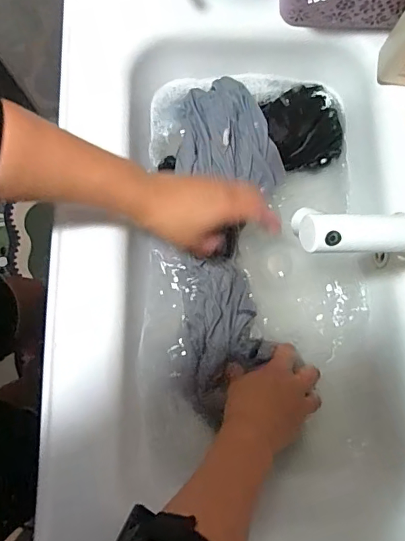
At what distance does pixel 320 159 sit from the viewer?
57.7 cm

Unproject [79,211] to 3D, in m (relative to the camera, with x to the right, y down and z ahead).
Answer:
(-0.123, -0.063, 0.462)

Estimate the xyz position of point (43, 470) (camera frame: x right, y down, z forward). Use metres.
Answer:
(-0.143, 0.174, 0.447)

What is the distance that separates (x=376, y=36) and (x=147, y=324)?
0.42 meters

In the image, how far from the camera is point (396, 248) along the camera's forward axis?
0.35 m

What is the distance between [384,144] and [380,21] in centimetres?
15.5

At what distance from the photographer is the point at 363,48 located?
0.52 metres

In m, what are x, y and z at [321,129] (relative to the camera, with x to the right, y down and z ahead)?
(0.148, -0.179, 0.554)

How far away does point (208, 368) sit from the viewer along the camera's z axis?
1.732 ft

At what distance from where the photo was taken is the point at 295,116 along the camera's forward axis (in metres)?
0.53

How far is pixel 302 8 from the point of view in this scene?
0.47 m

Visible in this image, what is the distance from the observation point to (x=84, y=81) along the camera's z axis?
514 mm

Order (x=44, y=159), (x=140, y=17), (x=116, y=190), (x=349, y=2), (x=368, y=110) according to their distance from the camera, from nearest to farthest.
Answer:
(x=44, y=159)
(x=116, y=190)
(x=349, y=2)
(x=140, y=17)
(x=368, y=110)

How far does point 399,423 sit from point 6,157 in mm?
460

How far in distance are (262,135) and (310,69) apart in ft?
0.37

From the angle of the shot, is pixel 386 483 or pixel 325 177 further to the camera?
pixel 325 177

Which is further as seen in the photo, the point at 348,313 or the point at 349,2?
the point at 348,313

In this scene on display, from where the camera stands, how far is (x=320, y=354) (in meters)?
0.56

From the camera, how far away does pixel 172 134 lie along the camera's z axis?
55.4cm

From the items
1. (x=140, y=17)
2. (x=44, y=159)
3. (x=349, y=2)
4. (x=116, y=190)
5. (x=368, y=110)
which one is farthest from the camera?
(x=368, y=110)

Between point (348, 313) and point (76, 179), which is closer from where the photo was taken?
point (76, 179)

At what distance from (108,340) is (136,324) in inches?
2.25

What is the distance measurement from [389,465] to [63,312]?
365 millimetres
